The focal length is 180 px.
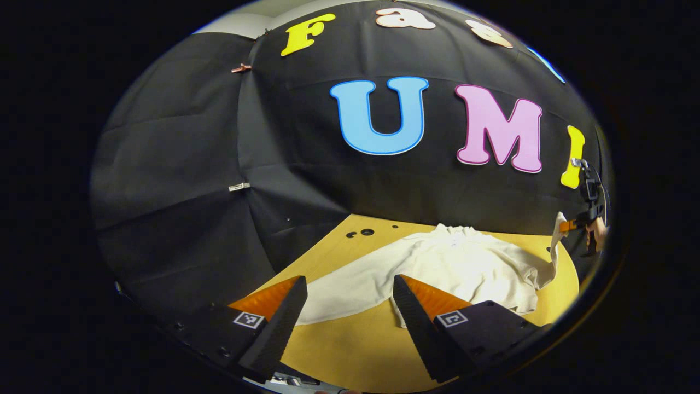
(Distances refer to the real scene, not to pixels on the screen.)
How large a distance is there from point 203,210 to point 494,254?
1100mm

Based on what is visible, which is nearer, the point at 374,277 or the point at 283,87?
the point at 374,277

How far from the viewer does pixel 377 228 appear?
2.311 feet

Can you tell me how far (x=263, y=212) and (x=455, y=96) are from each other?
91.8 centimetres

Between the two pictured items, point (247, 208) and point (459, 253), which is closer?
point (459, 253)

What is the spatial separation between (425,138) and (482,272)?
0.507 metres

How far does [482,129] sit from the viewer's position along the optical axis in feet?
1.258

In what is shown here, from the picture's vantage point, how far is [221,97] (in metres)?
0.493

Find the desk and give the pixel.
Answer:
(339,350)

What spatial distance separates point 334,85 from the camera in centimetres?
51.4

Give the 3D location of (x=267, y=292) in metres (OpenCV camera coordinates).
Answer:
(-0.061, 0.077, 0.104)

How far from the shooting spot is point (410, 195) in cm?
63.9

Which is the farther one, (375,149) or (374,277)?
(375,149)

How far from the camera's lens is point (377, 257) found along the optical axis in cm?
52.5

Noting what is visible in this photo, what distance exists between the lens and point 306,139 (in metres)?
0.670

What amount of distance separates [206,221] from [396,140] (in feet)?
2.630

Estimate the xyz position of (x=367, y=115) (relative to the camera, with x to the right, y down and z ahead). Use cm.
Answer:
(6.1, -33.2, 52.5)

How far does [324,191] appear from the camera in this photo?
2.581 ft
